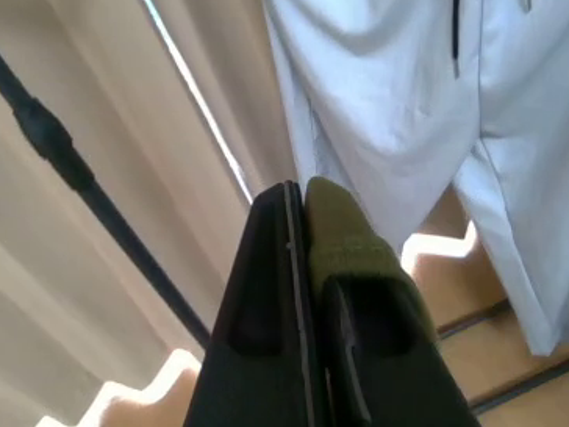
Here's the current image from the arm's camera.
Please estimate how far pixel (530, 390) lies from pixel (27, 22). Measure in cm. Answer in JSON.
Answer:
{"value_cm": 101.1}
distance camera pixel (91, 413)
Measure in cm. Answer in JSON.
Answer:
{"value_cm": 120.3}
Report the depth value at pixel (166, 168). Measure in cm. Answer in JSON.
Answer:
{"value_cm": 86.0}
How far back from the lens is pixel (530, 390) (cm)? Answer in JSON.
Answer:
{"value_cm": 94.2}
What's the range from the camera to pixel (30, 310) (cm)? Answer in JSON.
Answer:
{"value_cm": 93.8}
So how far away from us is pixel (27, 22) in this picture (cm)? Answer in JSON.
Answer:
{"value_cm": 65.2}
